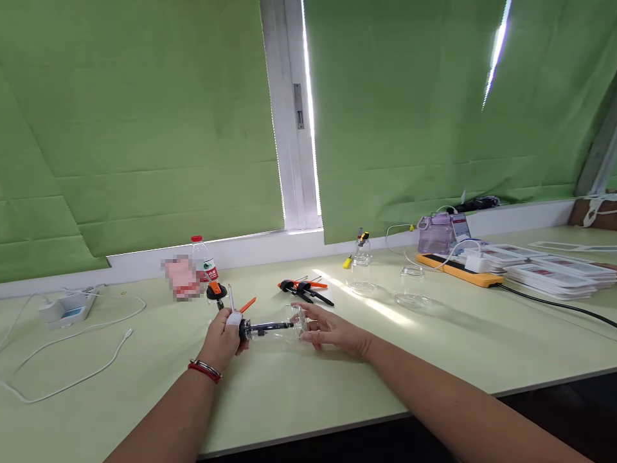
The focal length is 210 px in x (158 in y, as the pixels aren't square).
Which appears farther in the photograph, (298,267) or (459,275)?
(298,267)

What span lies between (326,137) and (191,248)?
25.83 inches

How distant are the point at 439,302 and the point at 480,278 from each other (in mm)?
183

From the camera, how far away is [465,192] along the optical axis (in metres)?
1.095

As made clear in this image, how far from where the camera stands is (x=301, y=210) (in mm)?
872

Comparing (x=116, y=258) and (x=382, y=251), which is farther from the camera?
(x=382, y=251)

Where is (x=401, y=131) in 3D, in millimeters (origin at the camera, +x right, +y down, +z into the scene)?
(318, -471, 806)

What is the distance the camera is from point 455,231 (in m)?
1.003

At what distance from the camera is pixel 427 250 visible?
897 mm

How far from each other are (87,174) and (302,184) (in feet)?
2.356

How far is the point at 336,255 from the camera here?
3.040 ft

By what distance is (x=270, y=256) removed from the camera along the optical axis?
0.803 m

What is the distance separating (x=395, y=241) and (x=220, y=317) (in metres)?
0.817

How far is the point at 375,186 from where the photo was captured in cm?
85.7

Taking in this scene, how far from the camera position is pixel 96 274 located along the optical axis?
62.6 cm

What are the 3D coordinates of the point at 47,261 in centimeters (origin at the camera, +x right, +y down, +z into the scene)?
(-93.7, 14.6, 57.3)

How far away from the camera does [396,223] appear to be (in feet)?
3.143

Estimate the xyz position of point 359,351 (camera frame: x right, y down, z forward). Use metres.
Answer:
(0.075, 0.248, 0.340)

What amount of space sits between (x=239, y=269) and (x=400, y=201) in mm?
770

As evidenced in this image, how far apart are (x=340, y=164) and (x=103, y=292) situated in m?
1.027

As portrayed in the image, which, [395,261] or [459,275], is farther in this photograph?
[395,261]
